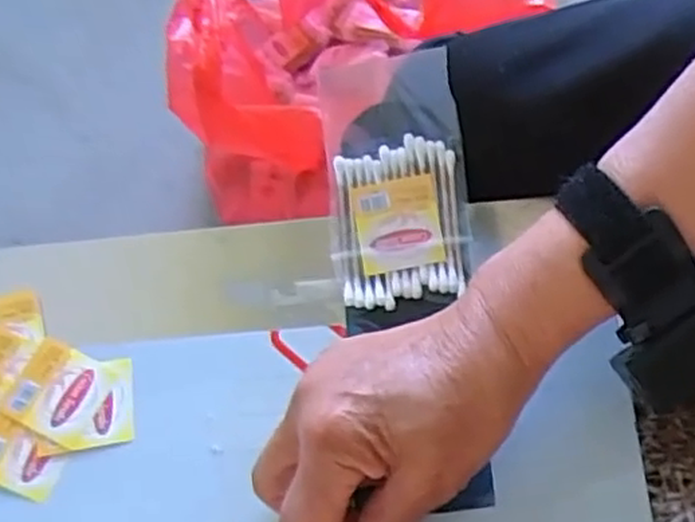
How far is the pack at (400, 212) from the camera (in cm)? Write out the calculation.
Endpoints: (406, 134), (406, 299)
Actual size ≈ 7.9 cm
Apparent size = 299 - 134 = 165 px
Focal length ≈ 800 px
Distance = focal length · actual size / apparent size = 800 · 7.9 / 165 = 38.3 cm
